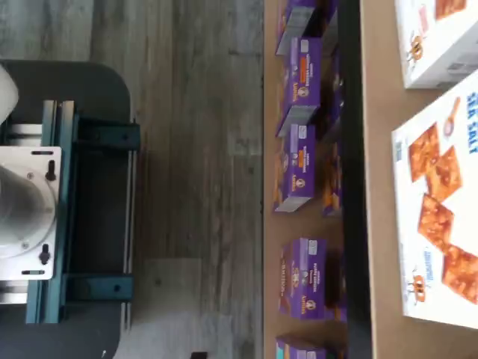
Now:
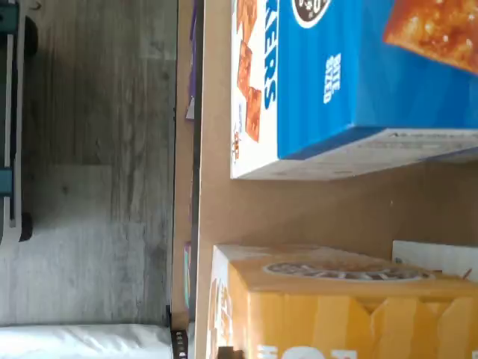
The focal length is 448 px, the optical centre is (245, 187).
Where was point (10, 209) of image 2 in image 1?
[125, 313]
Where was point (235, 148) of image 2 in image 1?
[416, 290]
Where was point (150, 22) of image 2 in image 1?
[236, 122]
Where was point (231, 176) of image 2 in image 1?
[405, 314]
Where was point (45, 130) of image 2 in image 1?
[141, 225]
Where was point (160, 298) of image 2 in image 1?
out of view
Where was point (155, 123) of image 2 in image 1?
[242, 215]
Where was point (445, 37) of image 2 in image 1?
out of view
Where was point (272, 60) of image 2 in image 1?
out of view
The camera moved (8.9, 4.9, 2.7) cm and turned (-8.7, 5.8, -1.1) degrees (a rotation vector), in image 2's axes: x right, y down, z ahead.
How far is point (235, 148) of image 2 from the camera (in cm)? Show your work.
Match in image 1: (416, 290)
Lens distortion: small
Without the rotation = (416, 290) rotated by (8.7, -5.8, 1.1) degrees = (361, 221)
Disparity in x = 361 - 235 = 126 px
Pixels from centre = 361 - 245 = 116 px
Depth = (focal length × move right - pixels from centre × move ahead) / disparity = (448 × 8.9 - 116 × 2.7) / 126 = (3987.2 - 313.2) / 126 = 3674 / 126 = 29.2 cm
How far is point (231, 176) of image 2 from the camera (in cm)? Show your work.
Match in image 1: (405, 314)
Lens distortion: small
Without the rotation = (405, 314) rotated by (8.7, -5.8, 1.1) degrees = (350, 243)
Disparity in x = 350 - 231 = 119 px
Pixels from centre = 350 - 245 = 105 px
Depth = (focal length × move right - pixels from centre × move ahead) / disparity = (448 × 8.9 - 105 × 2.7) / 119 = (3987.2 - 283.5) / 119 = 3703.7 / 119 = 31.1 cm
